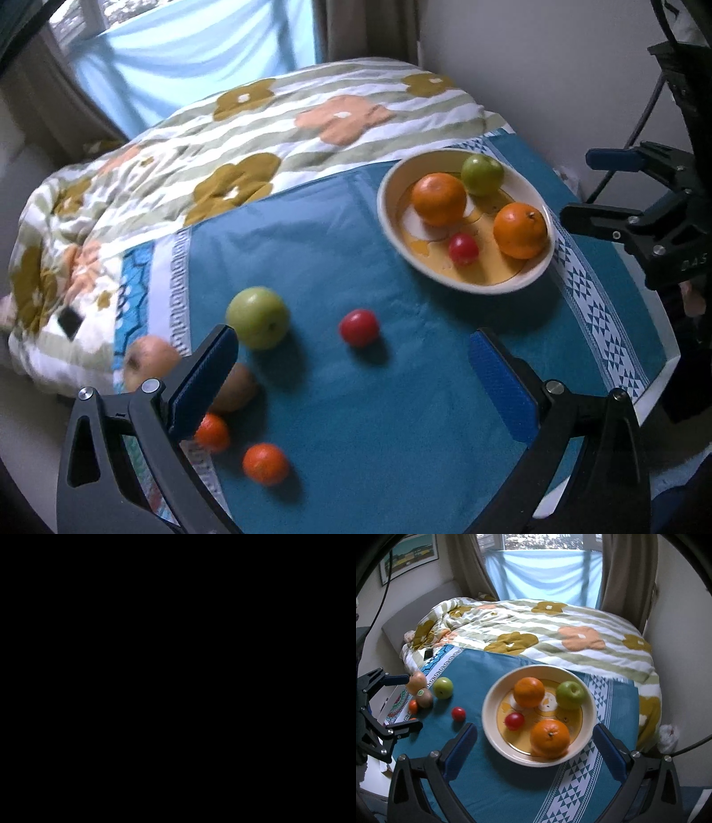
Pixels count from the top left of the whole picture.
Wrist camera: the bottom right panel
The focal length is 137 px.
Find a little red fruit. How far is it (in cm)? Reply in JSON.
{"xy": [514, 721], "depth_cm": 22.1}
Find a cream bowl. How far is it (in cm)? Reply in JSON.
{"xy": [489, 729], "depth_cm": 21.0}
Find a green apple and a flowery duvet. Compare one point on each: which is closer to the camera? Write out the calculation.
Green apple: at (570, 695), depth ≈ 22.0 cm
Flowery duvet: at (556, 634), depth ≈ 74.1 cm
Depths: 22.0 < 74.1
Closer: green apple
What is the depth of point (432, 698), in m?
0.276
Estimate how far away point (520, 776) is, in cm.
18.7
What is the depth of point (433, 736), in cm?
22.9
